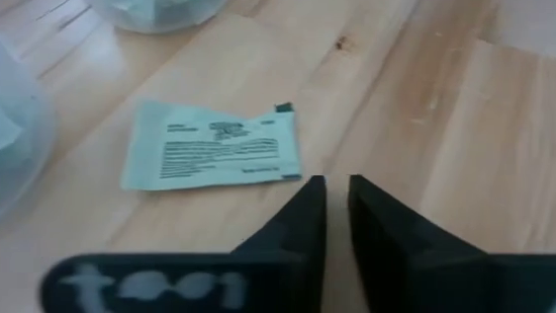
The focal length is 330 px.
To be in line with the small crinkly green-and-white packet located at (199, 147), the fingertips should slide five centimetres left.
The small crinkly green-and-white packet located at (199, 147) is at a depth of twelve centimetres.
